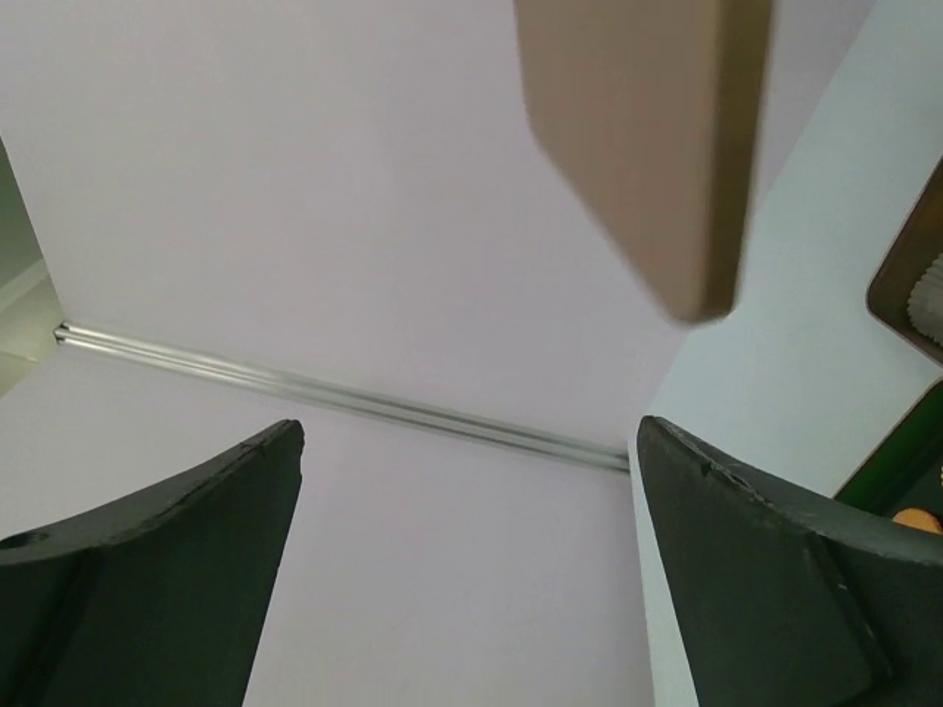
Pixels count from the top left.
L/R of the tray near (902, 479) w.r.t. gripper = Right
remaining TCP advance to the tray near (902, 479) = 10 centimetres
